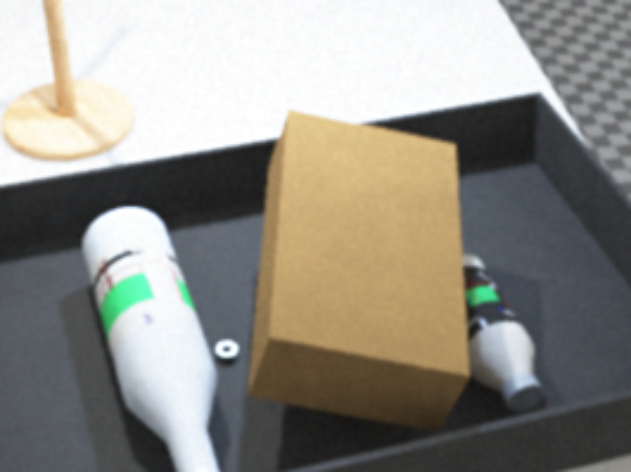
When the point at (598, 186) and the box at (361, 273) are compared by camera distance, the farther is the point at (598, 186).
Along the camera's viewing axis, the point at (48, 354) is 103 cm out.
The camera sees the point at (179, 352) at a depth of 93 cm.
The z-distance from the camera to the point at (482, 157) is 125 cm.
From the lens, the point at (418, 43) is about 144 cm away.
